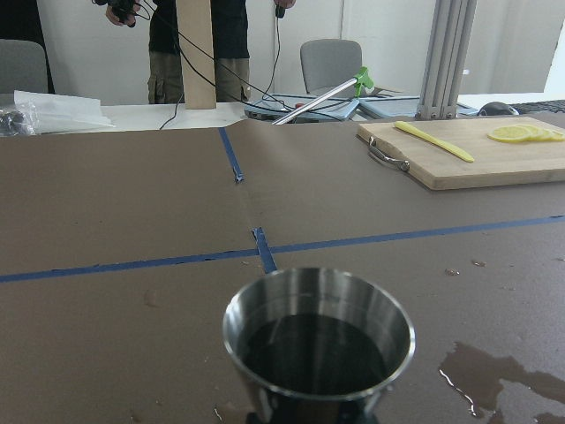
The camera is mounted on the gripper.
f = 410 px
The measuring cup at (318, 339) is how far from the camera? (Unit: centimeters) 14.7
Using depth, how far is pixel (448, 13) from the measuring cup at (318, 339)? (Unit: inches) 27.3
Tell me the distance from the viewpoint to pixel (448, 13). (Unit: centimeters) 67.1
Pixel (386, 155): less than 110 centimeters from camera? Yep.
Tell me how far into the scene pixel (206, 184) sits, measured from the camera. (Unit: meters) 0.482
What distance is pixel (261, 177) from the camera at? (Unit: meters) 0.503
